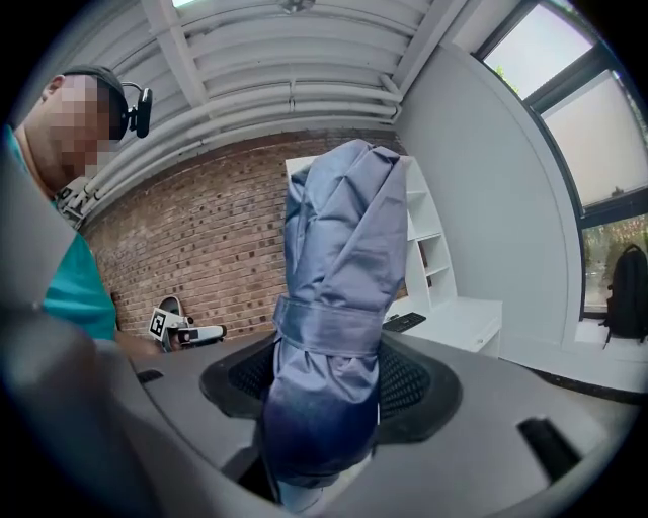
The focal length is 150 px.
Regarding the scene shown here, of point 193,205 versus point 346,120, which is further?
point 346,120

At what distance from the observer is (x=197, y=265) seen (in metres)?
0.99

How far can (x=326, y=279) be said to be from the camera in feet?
0.26

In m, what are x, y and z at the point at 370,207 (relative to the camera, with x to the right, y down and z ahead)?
(0.028, -0.032, 0.093)

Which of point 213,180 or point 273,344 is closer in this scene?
point 273,344

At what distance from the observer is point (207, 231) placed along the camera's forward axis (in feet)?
3.37

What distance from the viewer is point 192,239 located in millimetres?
1002

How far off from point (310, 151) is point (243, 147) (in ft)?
2.08

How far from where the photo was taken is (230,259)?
1.04m

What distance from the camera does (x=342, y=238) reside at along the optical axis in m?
0.09

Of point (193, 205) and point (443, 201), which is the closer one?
point (193, 205)

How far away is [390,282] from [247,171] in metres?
1.46

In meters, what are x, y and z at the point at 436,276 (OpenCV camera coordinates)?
(0.904, 0.151, 1.102)

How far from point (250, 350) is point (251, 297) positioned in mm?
1115

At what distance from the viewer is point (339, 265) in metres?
0.08

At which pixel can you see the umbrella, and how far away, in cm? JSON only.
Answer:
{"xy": [340, 305], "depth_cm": 8.2}

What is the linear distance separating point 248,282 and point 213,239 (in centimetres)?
45.1

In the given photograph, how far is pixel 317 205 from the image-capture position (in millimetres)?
94
